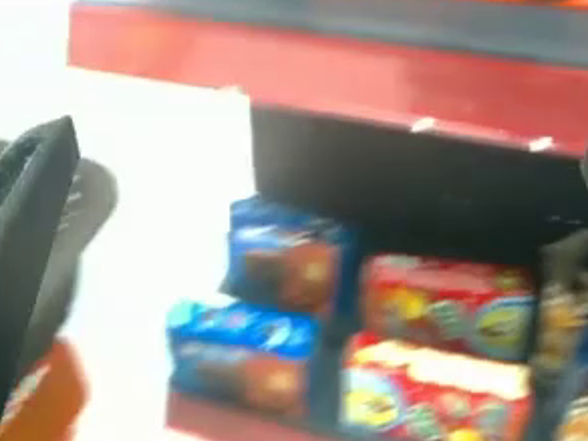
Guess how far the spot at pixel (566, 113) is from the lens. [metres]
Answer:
Roughly 0.34 metres.
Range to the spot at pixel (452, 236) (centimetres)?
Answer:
Roughly 71 centimetres.
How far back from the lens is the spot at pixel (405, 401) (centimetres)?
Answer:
Roughly 62 centimetres.
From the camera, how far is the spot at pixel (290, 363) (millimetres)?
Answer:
Roughly 634 millimetres.
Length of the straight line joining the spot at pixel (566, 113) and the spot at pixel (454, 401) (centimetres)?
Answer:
Roughly 33 centimetres.
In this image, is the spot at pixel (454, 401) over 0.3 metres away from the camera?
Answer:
Yes.
